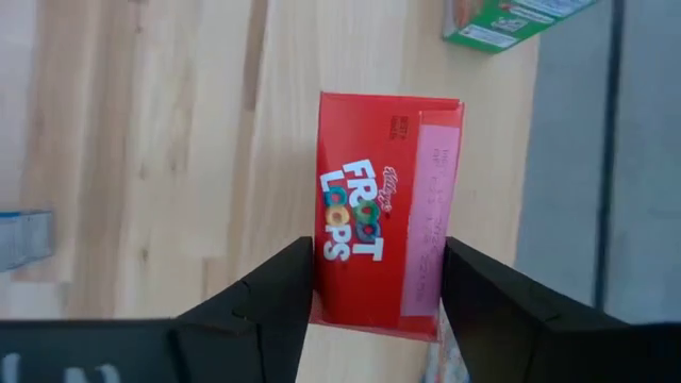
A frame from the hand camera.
Jaw opening for the red cereal box at x=388, y=139? (in cm) Tell me briefly. Roughly 3.5 centimeters.
how far the red cereal box at x=388, y=139 from the green cereal box at x=487, y=25
(in cm) Tell me briefly. roughly 16.6 centimeters
Guess how far the red cereal box at x=388, y=139 is from the lens. (in cm) Answer in a sentence. It's roughly 8.7 centimeters from the lens.
Work out how far the green cereal box at x=487, y=25 is from the camera's viewpoint. (in cm) Answer in a sentence. I'd say 20.5 centimeters.
What is the maximum extent of the red cereal box at x=388, y=139? (in cm) Answer in a sentence. It comes to about 6.3 centimeters.
